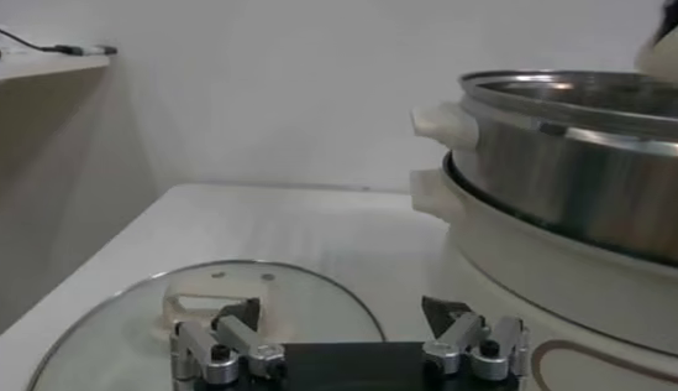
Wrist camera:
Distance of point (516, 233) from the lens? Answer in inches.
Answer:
approx. 10.5 inches
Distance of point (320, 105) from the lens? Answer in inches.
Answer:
approx. 25.6 inches
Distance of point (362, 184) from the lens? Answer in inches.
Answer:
approx. 27.4 inches
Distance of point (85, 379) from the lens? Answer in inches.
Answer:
approx. 11.9 inches
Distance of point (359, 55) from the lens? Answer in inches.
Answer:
approx. 24.4 inches
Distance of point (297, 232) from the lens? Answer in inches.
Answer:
approx. 21.7 inches
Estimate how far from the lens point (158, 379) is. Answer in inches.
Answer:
approx. 12.2 inches
